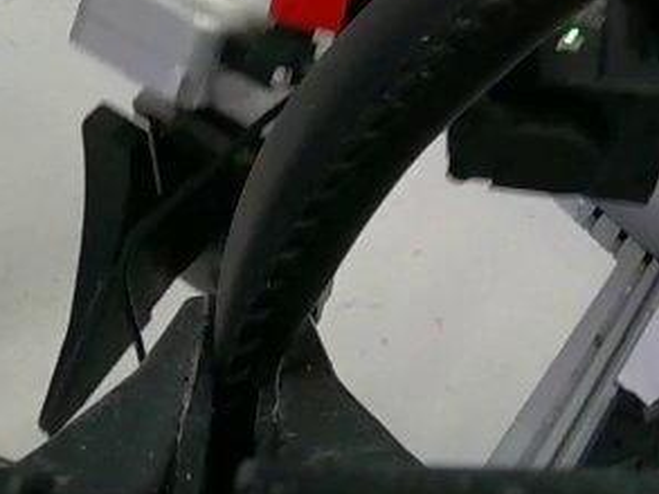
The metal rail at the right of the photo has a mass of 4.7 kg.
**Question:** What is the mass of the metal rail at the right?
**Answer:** The metal rail at the right has a mass of 4.7 kg.

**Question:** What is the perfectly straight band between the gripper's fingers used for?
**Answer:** The band between the fingers isn't straight; it is curved, and it looks like a padded headband.

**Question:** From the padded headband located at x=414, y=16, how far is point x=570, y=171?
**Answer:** about 8.8 inches

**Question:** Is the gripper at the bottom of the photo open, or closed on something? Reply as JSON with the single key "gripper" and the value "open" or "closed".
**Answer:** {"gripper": "closed"}

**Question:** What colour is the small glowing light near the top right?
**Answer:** Bright green

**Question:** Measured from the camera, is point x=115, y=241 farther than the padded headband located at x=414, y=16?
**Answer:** yes

